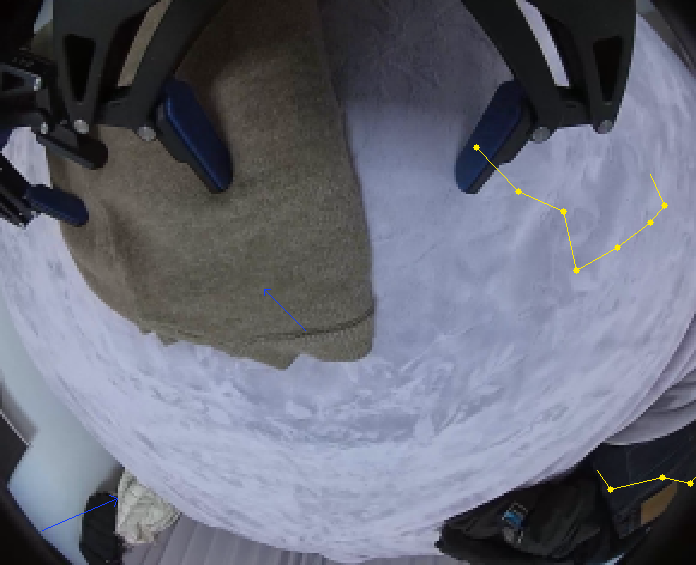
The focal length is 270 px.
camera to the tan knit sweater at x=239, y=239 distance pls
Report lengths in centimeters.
11.5 centimetres.
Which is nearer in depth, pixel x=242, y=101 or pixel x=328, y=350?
Pixel x=242, y=101.
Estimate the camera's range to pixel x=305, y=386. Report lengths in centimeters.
17.7 centimetres.
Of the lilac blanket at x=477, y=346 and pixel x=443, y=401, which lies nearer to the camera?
The lilac blanket at x=477, y=346.
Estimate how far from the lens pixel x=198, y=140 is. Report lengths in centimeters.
7.3 centimetres.
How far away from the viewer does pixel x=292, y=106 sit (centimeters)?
8.7 centimetres.
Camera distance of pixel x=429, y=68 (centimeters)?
8.8 centimetres.
